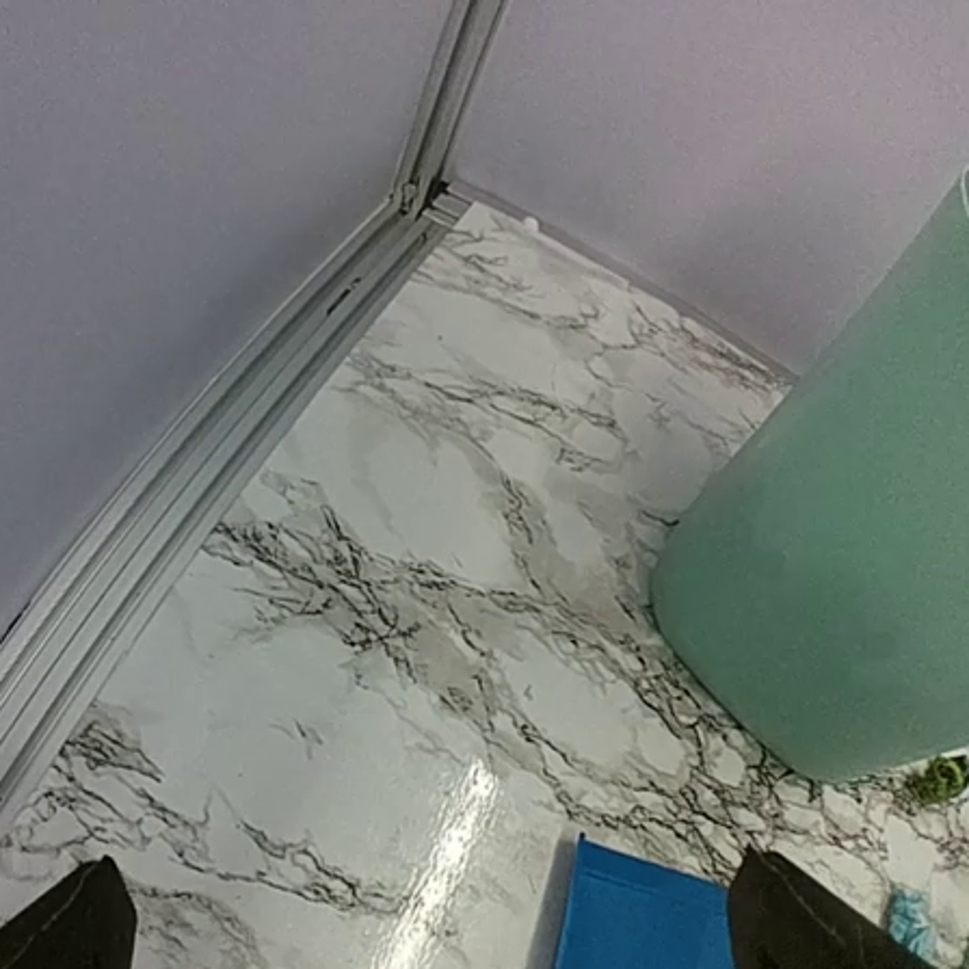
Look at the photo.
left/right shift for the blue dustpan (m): 0.100 right
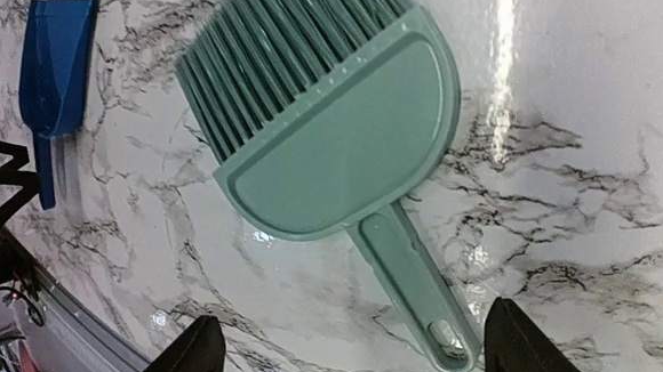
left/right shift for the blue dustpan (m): 0.230 left
